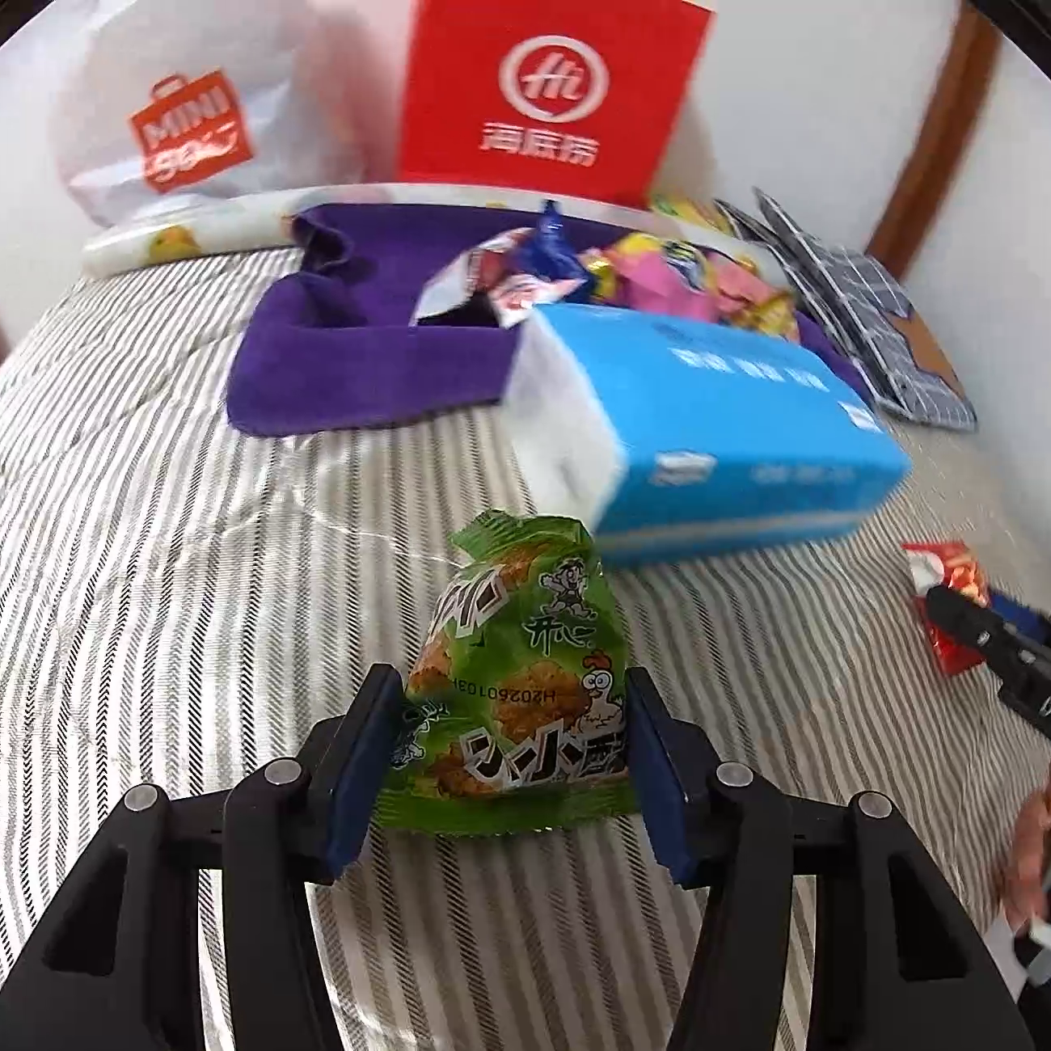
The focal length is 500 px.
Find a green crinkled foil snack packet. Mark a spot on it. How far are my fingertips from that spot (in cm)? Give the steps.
Where the fingertips would meet: at (508, 681), depth ≈ 13.1 cm
Green crinkled foil snack packet: at (514, 691), depth ≈ 9.9 cm
Forward = object depth - fingertip depth = 9.9 - 13.1 = -3.2 cm
Right of the fingertips ≈ 0.1 cm
Down from the fingertips ≈ -0.6 cm
Total distance = √(forward² + right² + down²) = √((-3.2)² + 0.1² + (-0.6)²) = 3.3 cm
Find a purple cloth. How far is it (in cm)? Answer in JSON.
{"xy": [330, 352], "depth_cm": 16.5}
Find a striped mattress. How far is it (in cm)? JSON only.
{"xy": [124, 588], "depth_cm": 12.9}
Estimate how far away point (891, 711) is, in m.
0.15
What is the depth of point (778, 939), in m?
0.04
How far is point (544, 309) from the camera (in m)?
0.16
